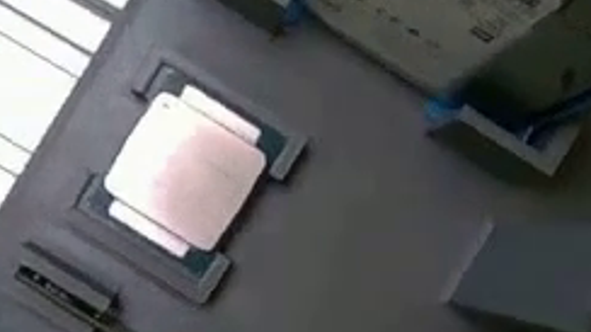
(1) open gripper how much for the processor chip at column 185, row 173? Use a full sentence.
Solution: Measured across, the processor chip at column 185, row 173 comes to 4.3 cm.
